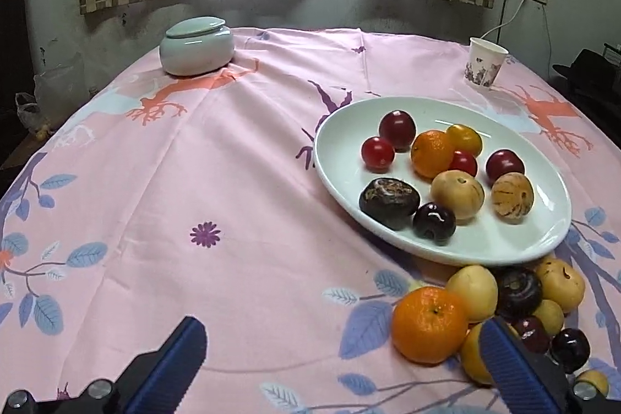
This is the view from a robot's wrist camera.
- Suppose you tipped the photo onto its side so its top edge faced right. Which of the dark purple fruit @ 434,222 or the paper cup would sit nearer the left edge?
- The dark purple fruit.
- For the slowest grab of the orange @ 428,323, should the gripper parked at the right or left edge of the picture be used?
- Left.
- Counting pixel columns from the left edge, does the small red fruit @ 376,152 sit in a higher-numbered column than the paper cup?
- No.
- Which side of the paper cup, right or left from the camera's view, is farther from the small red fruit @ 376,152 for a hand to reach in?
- Right.
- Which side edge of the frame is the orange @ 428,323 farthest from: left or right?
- Left.
